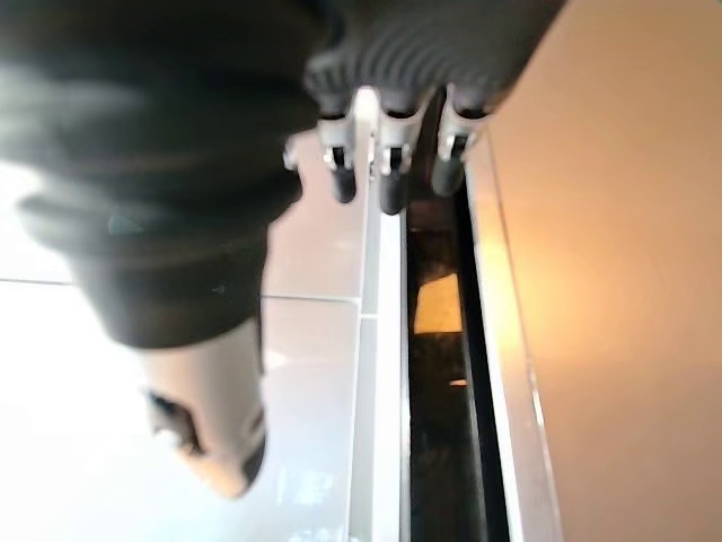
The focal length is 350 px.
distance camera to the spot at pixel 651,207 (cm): 16.4
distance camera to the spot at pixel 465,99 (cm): 11.1
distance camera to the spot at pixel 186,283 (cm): 6.0
